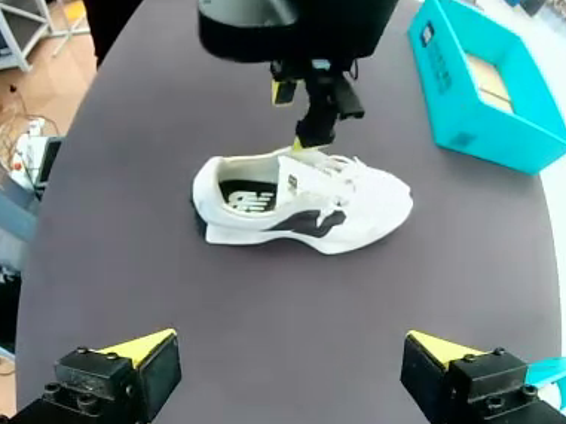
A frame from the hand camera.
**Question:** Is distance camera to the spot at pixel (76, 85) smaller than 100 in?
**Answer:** Yes.

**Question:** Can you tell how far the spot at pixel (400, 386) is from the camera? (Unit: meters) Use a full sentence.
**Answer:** The range from the camera to the spot at pixel (400, 386) is 0.36 m.

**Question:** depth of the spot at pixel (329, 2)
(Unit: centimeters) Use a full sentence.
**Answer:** The distance between the lens and the spot at pixel (329, 2) is 14 cm.

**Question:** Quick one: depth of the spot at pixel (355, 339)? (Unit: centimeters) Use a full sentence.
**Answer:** In camera coordinates, the spot at pixel (355, 339) has a depth of 38 cm.

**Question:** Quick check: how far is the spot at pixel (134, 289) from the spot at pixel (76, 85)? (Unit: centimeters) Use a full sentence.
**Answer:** Measured in 3D, the distance from the spot at pixel (134, 289) to the spot at pixel (76, 85) is 157 cm.

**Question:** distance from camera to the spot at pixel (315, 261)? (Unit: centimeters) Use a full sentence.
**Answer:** The estimated depth of the spot at pixel (315, 261) from the camera is 41 cm.

